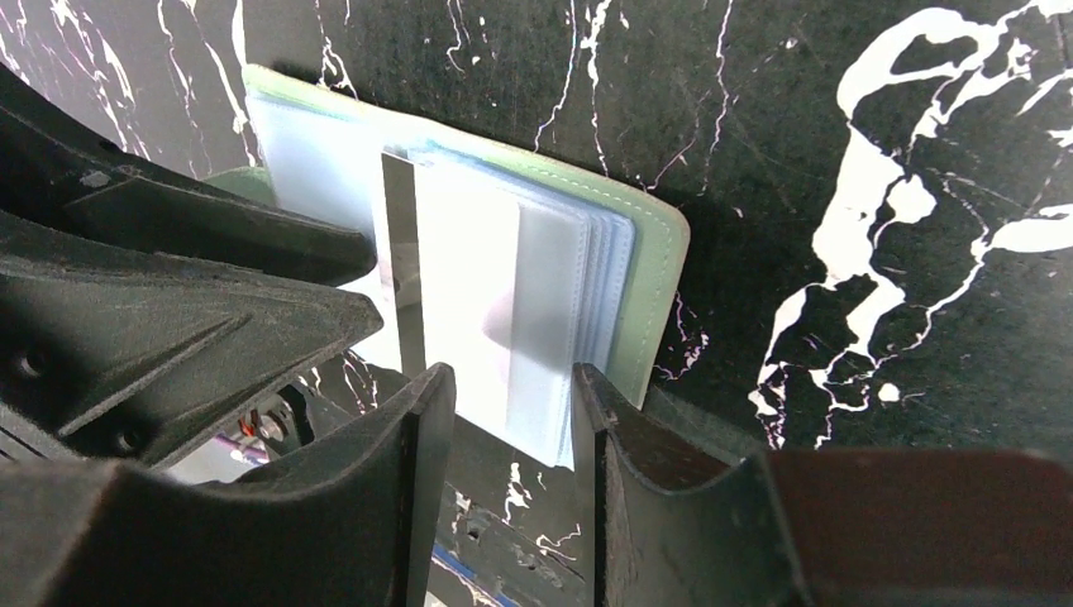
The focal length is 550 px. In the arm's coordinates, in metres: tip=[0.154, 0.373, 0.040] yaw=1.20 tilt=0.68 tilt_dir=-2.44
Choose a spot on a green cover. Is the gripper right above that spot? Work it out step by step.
Green cover: at (408, 132)
Spot straight below the gripper: (539, 346)
Gap right in the picture ≈ -0.048 m
Gap up in the picture ≈ 0.053 m
Picture right, in the arm's axes = (cos(yaw), sin(yaw)) = (cos(1.20), sin(1.20)) = (0.362, 0.932)
Picture up, in the arm's axes = (-sin(yaw), cos(yaw)) = (-0.932, 0.362)
Move = gap right * picture right + gap up * picture up = -0.048 * (0.362, 0.932) + 0.053 * (-0.932, 0.362) = (-0.067, -0.026) m
New position = tip + move = (0.154, 0.373) + (-0.067, -0.026) = (0.087, 0.347) m
Length of the move = sqrt((-0.067)^2 + (-0.026)^2) = 0.072 m
Lined up (within 0.02 m)? 0.072 >= 0.02, so no
